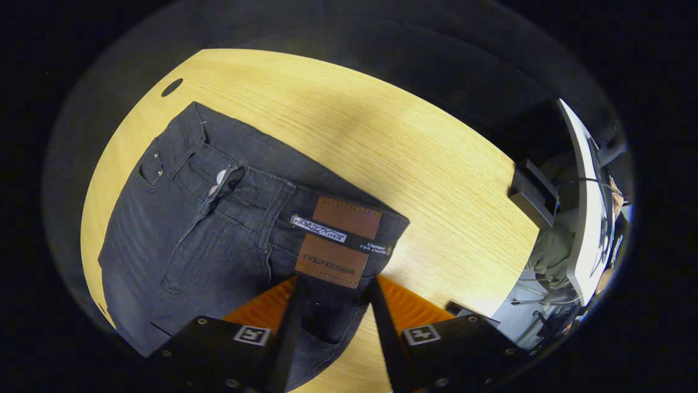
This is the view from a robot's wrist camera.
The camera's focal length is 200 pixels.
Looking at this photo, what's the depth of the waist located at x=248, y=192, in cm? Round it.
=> 15 cm
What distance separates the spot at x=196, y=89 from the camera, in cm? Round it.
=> 20 cm
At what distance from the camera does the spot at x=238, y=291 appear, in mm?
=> 126 mm
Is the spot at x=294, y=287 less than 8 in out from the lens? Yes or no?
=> yes
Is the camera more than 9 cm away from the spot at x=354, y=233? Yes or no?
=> yes
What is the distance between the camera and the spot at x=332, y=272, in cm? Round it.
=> 13 cm
